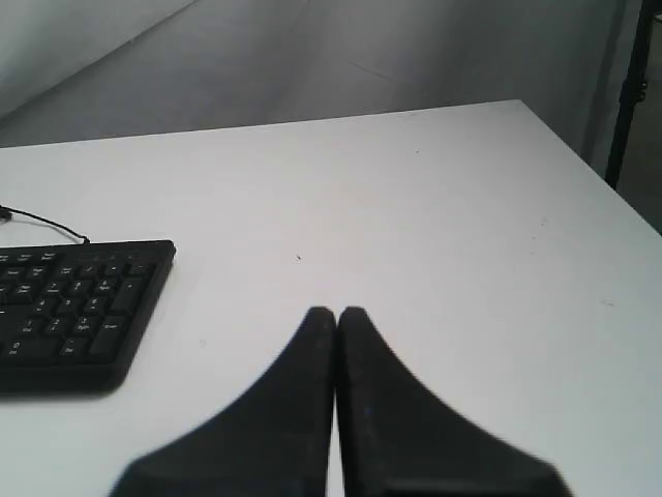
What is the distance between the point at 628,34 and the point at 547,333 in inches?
29.68

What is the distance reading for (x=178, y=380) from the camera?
1.082 feet

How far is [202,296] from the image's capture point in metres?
0.395

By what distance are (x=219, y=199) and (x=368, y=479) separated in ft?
1.582

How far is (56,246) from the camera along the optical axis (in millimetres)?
421

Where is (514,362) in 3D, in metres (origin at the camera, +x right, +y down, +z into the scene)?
(0.116, 0.085, 0.324)

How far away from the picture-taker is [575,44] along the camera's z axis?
0.875 m

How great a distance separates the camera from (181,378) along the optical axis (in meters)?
0.331

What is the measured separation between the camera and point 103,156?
2.030 ft

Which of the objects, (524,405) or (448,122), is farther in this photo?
(448,122)

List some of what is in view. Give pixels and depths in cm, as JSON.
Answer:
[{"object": "dark stand leg", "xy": [626, 93], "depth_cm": 83.9}]

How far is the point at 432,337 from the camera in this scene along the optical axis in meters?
0.346

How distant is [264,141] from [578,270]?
1.255ft

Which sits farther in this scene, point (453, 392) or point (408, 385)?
point (453, 392)

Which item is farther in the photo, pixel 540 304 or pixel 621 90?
pixel 621 90

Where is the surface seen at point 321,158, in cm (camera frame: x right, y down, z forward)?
(-1.0, -7.8, 57.4)

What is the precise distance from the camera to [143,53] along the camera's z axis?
2.711ft

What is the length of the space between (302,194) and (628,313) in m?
0.297
